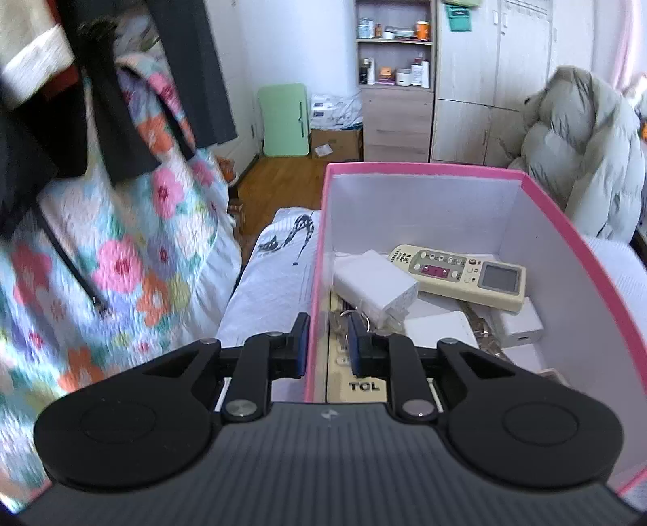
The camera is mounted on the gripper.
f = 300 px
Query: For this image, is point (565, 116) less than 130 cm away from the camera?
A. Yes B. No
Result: A. Yes
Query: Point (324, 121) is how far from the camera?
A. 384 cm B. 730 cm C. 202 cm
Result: C. 202 cm
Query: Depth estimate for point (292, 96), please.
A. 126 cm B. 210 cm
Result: B. 210 cm
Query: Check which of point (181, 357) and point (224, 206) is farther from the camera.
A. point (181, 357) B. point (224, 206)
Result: B. point (224, 206)
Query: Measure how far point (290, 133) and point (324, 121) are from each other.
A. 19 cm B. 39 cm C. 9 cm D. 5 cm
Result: B. 39 cm
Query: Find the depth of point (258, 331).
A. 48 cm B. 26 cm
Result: B. 26 cm
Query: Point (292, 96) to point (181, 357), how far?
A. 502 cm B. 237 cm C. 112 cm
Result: B. 237 cm
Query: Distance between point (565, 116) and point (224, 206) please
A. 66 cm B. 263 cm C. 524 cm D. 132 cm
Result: D. 132 cm
